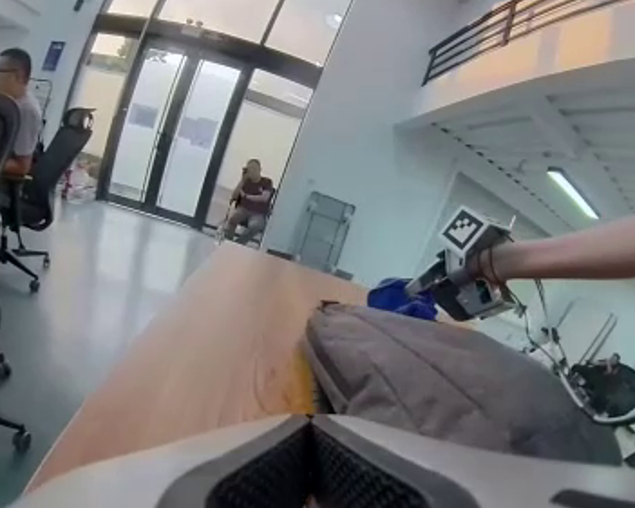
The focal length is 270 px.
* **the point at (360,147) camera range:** 364 centimetres
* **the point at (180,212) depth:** 373 centimetres
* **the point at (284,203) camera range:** 368 centimetres
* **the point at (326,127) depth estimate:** 356 centimetres
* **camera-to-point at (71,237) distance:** 199 centimetres
